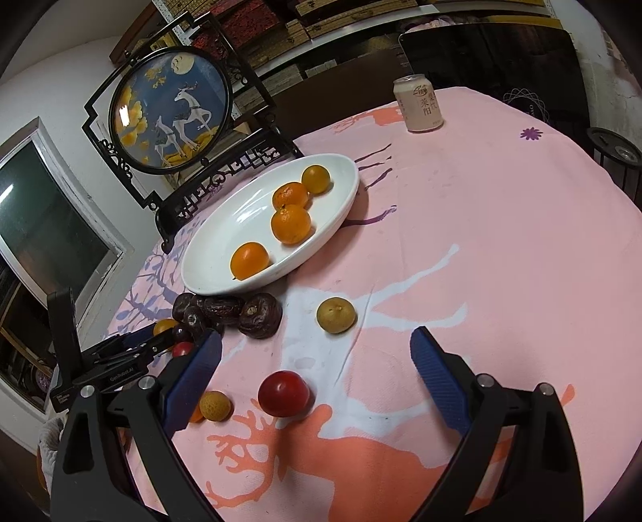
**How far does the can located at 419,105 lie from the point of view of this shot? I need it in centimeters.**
29.1 cm from the camera.

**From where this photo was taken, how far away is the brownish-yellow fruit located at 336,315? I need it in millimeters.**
About 159 mm.

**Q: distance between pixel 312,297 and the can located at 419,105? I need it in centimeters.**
approx 32.0 cm

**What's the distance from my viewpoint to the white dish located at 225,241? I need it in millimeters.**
Somewhere near 347 mm.

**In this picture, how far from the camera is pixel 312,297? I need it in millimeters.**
Maybe 205 mm.

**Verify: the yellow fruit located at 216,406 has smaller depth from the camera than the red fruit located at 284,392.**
No.

